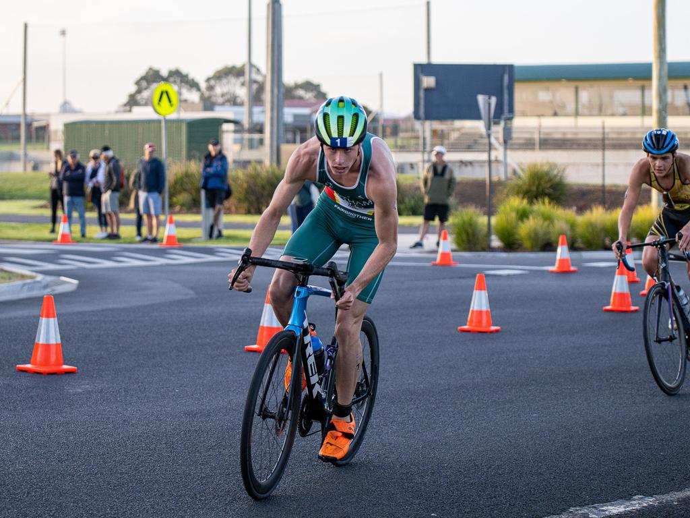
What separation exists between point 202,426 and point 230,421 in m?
0.22

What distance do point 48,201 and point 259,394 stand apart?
3520 centimetres

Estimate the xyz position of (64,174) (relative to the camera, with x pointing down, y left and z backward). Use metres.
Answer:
(-1.74, 5.76, -22.83)

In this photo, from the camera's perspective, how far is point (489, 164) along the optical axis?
2091 centimetres

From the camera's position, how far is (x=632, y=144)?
44.6m

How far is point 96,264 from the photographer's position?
18234mm

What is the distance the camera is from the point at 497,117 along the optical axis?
3488 centimetres

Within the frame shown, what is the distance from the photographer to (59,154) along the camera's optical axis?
23.8 metres

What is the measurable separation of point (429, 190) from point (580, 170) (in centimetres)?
2238

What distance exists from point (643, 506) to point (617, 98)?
49923 millimetres

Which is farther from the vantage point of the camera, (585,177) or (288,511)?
(585,177)

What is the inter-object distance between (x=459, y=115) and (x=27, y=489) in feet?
109

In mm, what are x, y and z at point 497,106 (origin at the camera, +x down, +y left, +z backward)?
(-4931, -4953, -36062)

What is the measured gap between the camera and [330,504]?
5211 millimetres

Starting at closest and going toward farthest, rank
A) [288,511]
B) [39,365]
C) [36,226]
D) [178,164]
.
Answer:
[288,511] < [39,365] < [36,226] < [178,164]

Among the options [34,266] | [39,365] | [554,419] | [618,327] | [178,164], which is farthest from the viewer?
[178,164]

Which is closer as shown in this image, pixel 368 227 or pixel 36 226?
pixel 368 227

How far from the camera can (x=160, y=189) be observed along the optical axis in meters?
21.5

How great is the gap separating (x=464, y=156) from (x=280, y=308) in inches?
1640

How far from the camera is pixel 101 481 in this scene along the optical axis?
18.2ft

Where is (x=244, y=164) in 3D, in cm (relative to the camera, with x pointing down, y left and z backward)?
(-384, 409, -4509)

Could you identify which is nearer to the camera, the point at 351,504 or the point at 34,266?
the point at 351,504

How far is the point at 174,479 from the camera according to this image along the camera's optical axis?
5.60 m
